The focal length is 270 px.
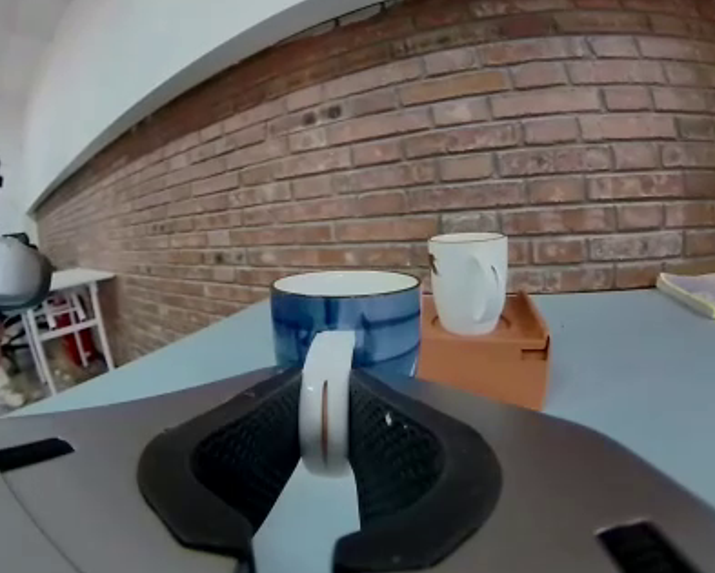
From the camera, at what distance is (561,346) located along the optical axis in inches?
13.13

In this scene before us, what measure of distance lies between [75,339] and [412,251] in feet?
8.02

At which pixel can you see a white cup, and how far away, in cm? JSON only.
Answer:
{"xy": [470, 281], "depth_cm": 23.6}

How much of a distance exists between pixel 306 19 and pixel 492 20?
1.352 ft

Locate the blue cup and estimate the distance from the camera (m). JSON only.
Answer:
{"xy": [346, 315], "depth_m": 0.116}

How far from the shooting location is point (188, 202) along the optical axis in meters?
0.81

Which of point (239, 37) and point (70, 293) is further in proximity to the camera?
point (70, 293)

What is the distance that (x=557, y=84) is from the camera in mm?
392

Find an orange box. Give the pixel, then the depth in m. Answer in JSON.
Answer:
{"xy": [493, 362], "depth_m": 0.238}

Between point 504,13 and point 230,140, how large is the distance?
0.78 metres

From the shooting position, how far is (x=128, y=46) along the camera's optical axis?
0.58m

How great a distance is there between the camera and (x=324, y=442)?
10.3 centimetres

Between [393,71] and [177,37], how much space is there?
67.3 cm

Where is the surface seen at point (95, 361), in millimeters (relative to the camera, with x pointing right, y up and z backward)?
(-2008, -695, -1614)

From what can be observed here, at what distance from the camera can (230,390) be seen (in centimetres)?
8.9

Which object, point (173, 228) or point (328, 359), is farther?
point (173, 228)

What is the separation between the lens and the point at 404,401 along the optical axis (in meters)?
0.09

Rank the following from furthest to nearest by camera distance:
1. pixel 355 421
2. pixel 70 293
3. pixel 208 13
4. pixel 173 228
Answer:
pixel 70 293, pixel 173 228, pixel 208 13, pixel 355 421

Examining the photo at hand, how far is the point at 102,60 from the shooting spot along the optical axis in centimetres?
67.2

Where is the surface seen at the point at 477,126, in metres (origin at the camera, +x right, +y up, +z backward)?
(0.249, 0.306, -0.472)
